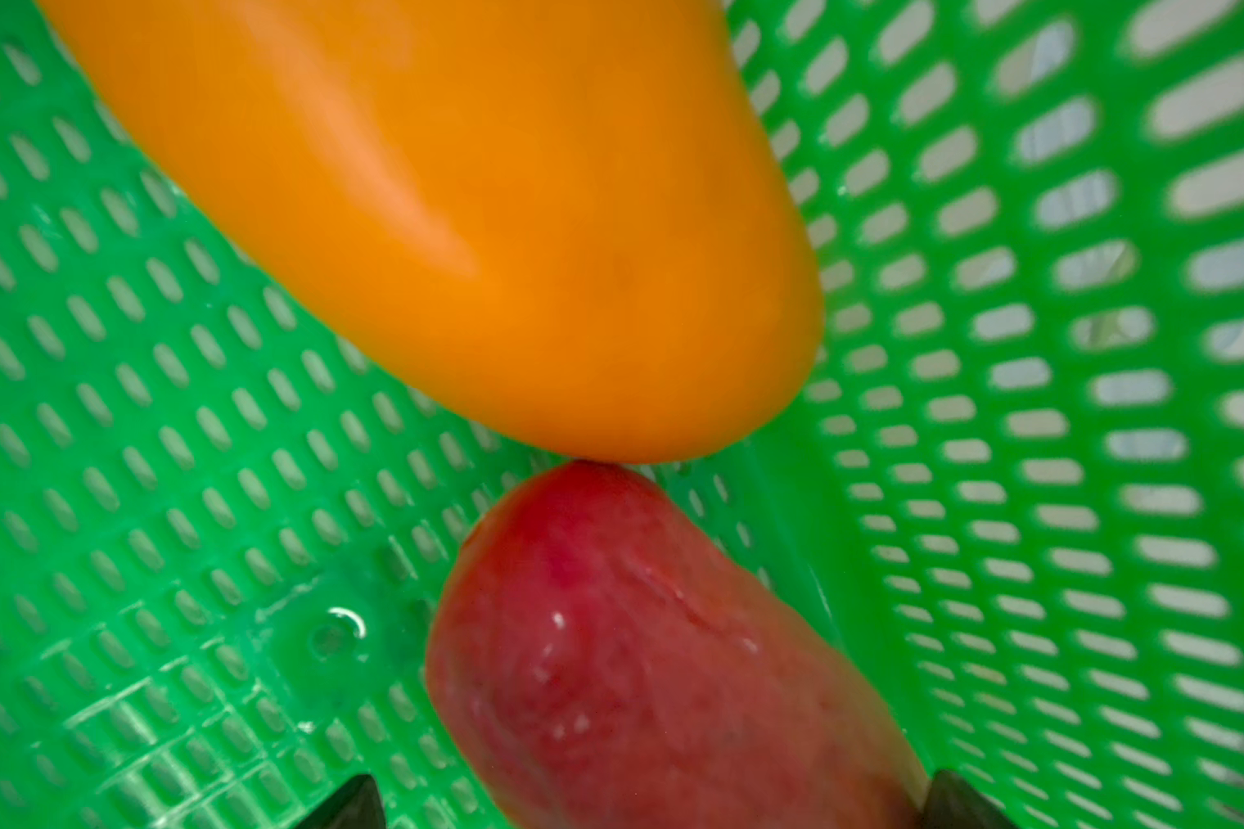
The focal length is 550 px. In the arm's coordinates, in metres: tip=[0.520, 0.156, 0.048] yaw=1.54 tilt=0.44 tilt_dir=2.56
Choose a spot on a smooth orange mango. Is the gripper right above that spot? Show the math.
Smooth orange mango: pixel (482, 155)
Spot straight below the gripper: (654, 796)
Offset right in the image ≈ -0.025 m
Offset up in the image ≈ 0.086 m
Image right, in the arm's axes = (cos(yaw), sin(yaw)) = (cos(1.54), sin(1.54)) = (0.031, 1.000)
Image up, in the arm's axes = (-sin(yaw), cos(yaw)) = (-1.000, 0.031)
Move = offset right × image right + offset up × image up = -0.025 × (0.031, 1.000) + 0.086 × (-1.000, 0.031) = (-0.087, -0.022) m
Goal = tip + move = (0.520, 0.156) + (-0.087, -0.022) = (0.433, 0.134) m
Length of the move = √((-0.087)² + (-0.022)²) = 0.090 m
Lined up (within 0.02 m)? 0.090 ≥ 0.02, so no
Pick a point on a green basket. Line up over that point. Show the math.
Green basket: pixel (1093, 492)
Spot straight below the gripper: (654, 796)
Offset right in the image ≈ 0.055 m
Offset up in the image ≈ 0.052 m
Image right, in the arm's axes = (cos(yaw), sin(yaw)) = (cos(1.54), sin(1.54)) = (0.031, 1.000)
Image up, in the arm's axes = (-sin(yaw), cos(yaw)) = (-1.000, 0.031)
Move = offset right × image right + offset up × image up = 0.055 × (0.031, 1.000) + 0.052 × (-1.000, 0.031) = (-0.050, 0.057) m
Goal = tip + move = (0.520, 0.156) + (-0.050, 0.057) = (0.470, 0.213) m
Length of the move = √((-0.050)² + 0.057²) = 0.076 m
Already lined up (within 0.02 m)? 0.076 ≥ 0.02, so no
